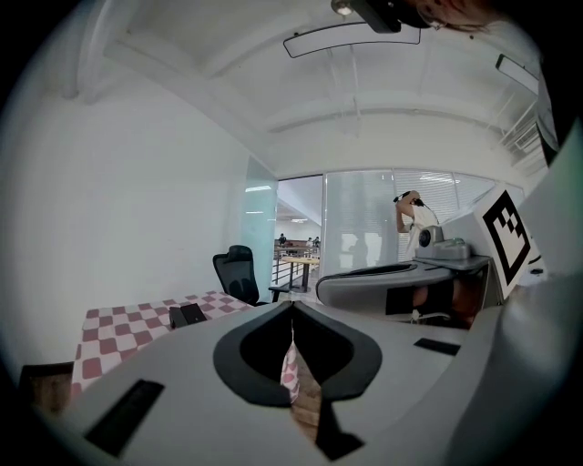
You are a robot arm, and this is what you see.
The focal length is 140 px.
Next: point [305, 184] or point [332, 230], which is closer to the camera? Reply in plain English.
Of point [305, 184] and point [332, 230], the one in front from the camera's view is point [332, 230].
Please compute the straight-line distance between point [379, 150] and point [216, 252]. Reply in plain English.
As the crow flies, point [379, 150] to point [216, 252] is 287 centimetres.
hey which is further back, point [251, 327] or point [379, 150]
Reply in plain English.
Ranking point [251, 327] and point [379, 150] by depth, the farther comes out as point [379, 150].
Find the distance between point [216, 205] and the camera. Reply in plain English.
The scene depth at point [216, 205] is 148 centimetres.
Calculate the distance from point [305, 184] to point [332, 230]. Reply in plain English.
Point [305, 184] and point [332, 230] are 113 centimetres apart.
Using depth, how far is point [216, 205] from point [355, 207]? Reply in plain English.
The direct distance between point [216, 205] and point [355, 207] works out to 199 centimetres.
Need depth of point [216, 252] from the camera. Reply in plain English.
Looking through the camera, point [216, 252] is about 151 centimetres away.
